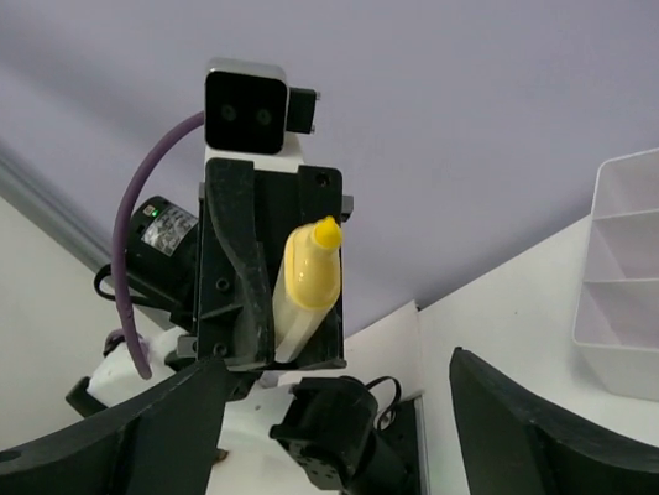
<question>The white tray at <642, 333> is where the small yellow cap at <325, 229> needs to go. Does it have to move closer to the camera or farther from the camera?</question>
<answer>farther</answer>
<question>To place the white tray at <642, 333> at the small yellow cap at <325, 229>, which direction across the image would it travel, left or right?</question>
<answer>left</answer>
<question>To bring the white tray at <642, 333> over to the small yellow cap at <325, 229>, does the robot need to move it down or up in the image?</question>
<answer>up</answer>
